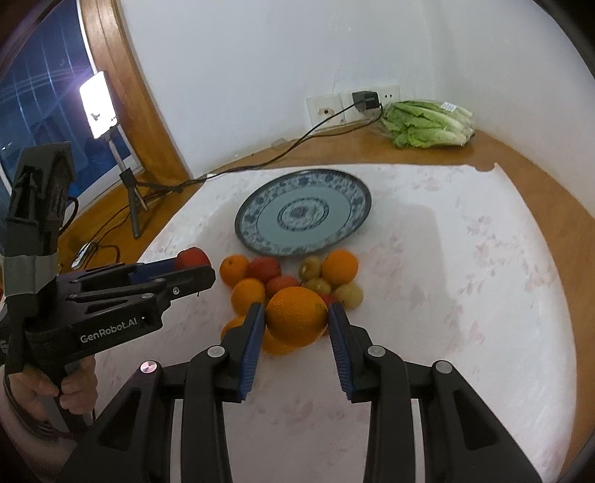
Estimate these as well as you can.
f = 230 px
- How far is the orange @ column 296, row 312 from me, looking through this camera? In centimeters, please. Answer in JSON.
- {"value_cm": 11.0}
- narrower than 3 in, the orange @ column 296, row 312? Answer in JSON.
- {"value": true}
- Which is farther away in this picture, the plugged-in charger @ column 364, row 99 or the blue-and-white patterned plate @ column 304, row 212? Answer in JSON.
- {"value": "plugged-in charger"}
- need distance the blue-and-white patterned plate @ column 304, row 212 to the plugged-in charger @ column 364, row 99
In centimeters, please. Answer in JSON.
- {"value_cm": 34.2}
